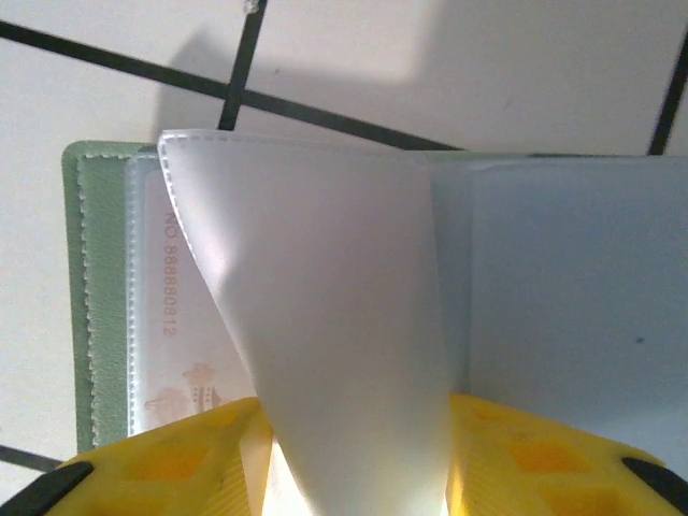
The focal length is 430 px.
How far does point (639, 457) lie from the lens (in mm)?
63

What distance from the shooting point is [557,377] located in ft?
0.327

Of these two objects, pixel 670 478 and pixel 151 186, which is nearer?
pixel 670 478

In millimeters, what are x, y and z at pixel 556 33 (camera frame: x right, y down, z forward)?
(50, -53, 98)

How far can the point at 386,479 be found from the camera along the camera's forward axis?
100mm

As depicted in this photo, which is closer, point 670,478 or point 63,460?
point 670,478

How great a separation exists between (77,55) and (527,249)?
114 millimetres

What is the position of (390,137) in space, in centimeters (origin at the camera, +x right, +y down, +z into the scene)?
(1.1, -3.0, 10.0)

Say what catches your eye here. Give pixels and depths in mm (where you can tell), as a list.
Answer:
- clear sleeve [323,301]
- card [161,366]: 95 mm

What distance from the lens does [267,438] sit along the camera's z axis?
90 millimetres

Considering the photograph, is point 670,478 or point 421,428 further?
point 421,428

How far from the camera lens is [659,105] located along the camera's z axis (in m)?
0.099

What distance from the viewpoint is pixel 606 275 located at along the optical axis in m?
0.097

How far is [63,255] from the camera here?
0.333 feet

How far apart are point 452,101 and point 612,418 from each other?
3.32 inches

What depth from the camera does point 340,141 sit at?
100 millimetres

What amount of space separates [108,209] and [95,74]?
32mm
